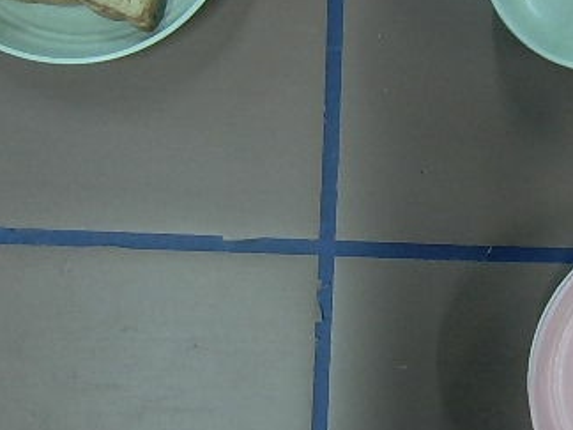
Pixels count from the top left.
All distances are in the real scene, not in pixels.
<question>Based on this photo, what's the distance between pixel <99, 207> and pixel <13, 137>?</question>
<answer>0.066 m</answer>
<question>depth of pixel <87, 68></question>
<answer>0.521 m</answer>
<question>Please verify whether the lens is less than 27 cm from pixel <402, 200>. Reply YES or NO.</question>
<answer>NO</answer>
